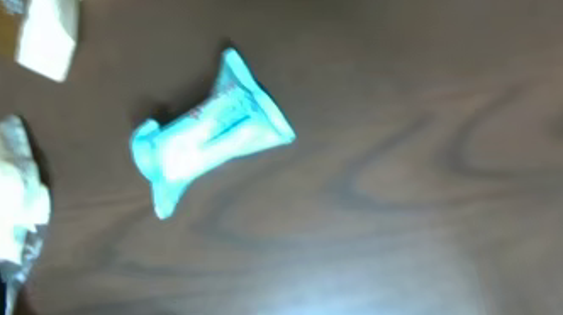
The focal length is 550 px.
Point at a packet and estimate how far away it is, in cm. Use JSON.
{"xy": [236, 124], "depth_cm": 42.4}
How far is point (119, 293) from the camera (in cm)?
44.4
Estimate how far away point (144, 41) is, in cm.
48.4
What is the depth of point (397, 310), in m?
0.430
